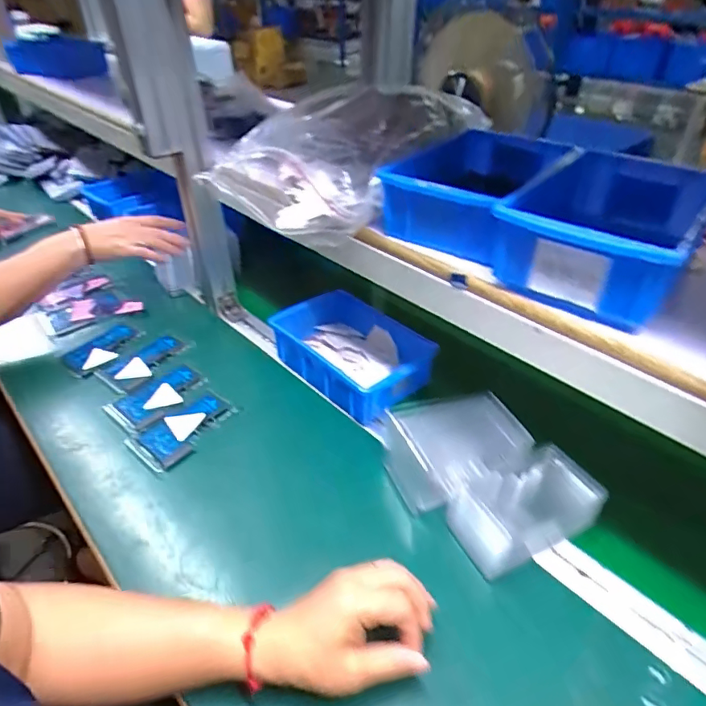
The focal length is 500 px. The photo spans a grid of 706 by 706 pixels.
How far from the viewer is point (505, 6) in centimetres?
217.1

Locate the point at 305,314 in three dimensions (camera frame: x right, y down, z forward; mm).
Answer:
(-66, -53, 693)

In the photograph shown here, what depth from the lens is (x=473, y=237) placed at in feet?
1.392

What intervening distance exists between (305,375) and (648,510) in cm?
48.2

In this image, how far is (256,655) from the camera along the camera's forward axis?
35.2 cm

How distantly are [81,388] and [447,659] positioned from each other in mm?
553

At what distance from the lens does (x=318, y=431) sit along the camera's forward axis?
2.002 feet

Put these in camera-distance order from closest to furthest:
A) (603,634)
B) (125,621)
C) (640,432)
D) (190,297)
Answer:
(125,621)
(603,634)
(640,432)
(190,297)

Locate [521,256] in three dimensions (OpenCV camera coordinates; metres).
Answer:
(0.129, -0.074, 0.382)

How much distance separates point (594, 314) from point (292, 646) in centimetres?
32.4

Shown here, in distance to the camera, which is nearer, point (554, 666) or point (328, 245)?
point (554, 666)

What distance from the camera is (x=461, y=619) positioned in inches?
17.44

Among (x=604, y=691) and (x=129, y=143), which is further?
(x=129, y=143)

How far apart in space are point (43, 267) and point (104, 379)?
20.0 cm

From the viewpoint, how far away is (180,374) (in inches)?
26.08

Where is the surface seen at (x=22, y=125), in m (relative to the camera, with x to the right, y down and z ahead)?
(-0.914, -0.627, 1.373)

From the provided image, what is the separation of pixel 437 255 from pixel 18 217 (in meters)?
0.981

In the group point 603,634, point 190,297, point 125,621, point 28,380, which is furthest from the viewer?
point 190,297

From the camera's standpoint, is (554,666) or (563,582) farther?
(563,582)

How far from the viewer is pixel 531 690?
1.294 ft

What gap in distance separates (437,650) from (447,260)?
341 mm

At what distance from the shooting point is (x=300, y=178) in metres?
0.569

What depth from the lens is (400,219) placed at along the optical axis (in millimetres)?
459
